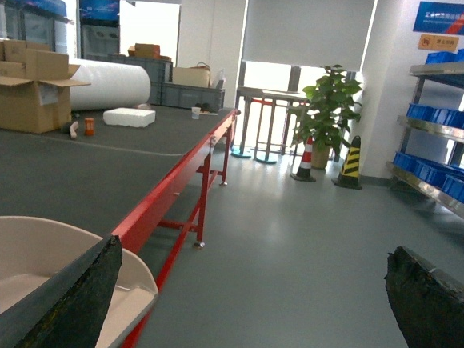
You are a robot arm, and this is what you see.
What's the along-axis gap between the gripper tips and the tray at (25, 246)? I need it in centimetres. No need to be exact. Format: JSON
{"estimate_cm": 14}
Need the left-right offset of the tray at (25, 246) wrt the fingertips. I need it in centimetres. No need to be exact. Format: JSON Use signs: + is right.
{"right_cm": -18}
